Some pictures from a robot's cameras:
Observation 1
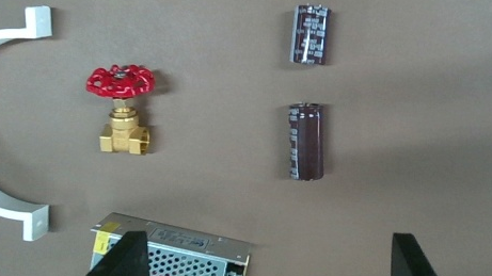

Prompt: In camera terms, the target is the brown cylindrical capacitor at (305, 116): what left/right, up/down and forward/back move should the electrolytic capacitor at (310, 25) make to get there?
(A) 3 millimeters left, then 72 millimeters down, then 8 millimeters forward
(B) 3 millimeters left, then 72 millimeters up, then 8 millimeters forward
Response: A

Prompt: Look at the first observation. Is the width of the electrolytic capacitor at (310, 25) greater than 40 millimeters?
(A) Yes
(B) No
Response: B

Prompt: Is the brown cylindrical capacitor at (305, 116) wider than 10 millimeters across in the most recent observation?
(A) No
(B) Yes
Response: B

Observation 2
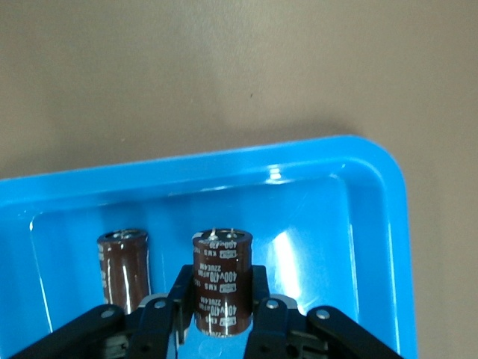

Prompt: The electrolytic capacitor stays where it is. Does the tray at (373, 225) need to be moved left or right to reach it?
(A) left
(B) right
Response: A

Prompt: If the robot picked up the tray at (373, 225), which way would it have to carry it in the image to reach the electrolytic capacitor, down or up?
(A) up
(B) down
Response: B

